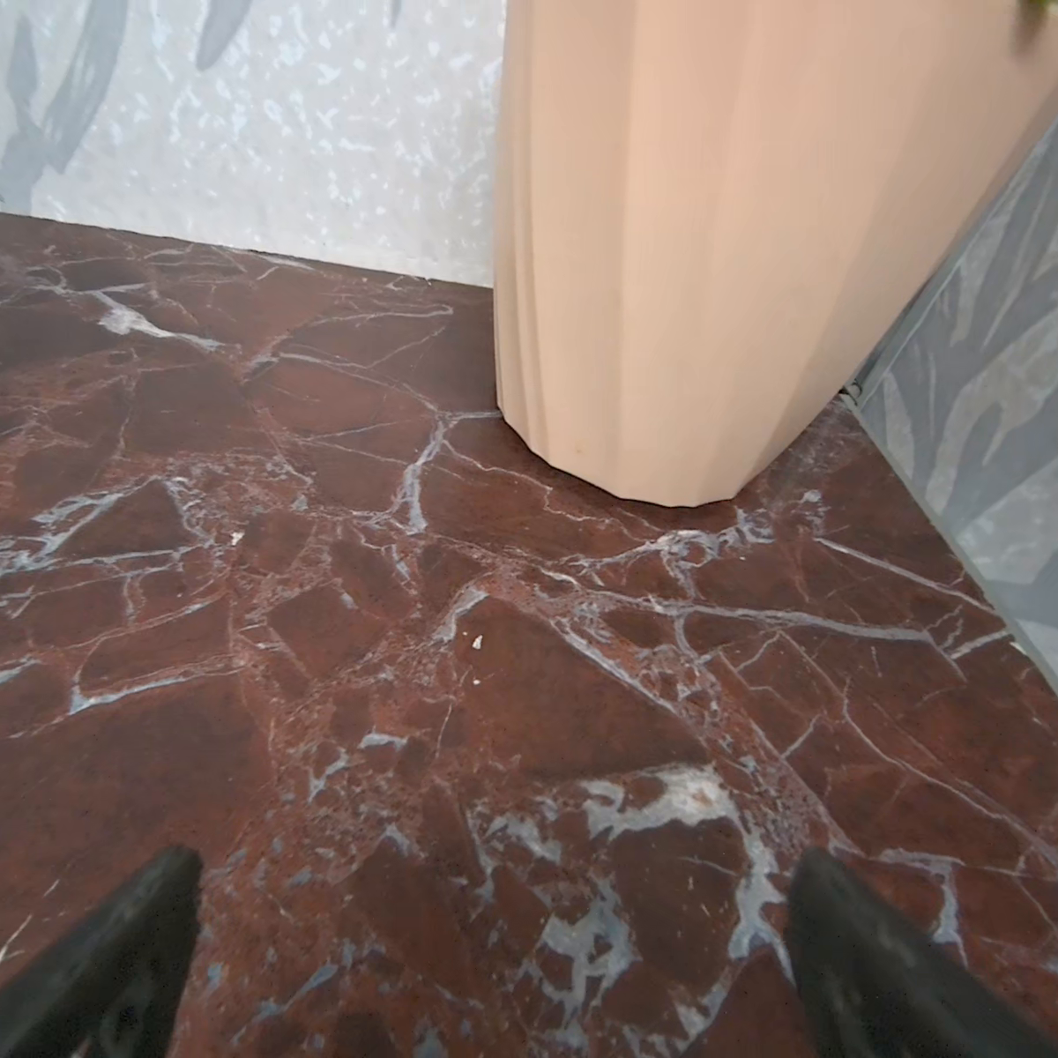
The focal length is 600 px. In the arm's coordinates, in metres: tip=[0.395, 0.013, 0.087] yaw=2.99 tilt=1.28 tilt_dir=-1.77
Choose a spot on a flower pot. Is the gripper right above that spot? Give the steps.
Flower pot: pixel (717, 249)
Spot straight below the gripper: (443, 994)
Offset right in the image: about 0.066 m
Offset up in the image: about 0.162 m
Image right, in the arm's axes = (cos(yaw), sin(yaw)) = (cos(2.99), sin(2.99)) = (-0.989, 0.151)
Image up, in the arm's axes = (-sin(yaw), cos(yaw)) = (-0.151, -0.989)
Move = offset right * image right + offset up * image up = 0.066 * (-0.989, 0.151) + 0.162 * (-0.151, -0.989) = (-0.090, -0.150) m
Target = tip + move = (0.395, 0.013) + (-0.090, -0.150) = (0.305, -0.137) m
Distance to move = sqrt((-0.090)^2 + (-0.150)^2) = 0.175 m
Lined up (within 0.02 m)? 0.175 >= 0.02, so no
